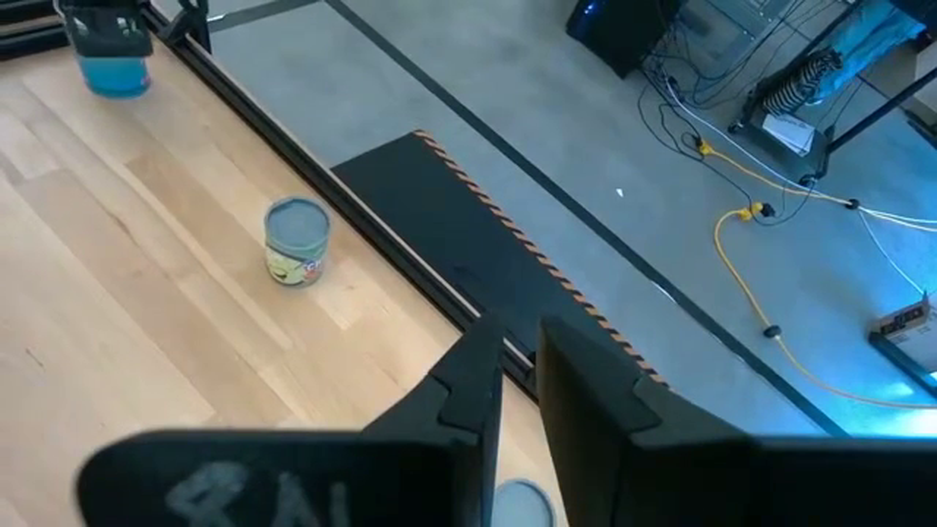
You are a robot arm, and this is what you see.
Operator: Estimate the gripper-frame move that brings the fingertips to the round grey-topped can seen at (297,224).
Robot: 18.5 cm left / 7.7 cm down / 36.2 cm forward
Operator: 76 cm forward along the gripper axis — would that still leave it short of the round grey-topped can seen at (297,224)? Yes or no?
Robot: no
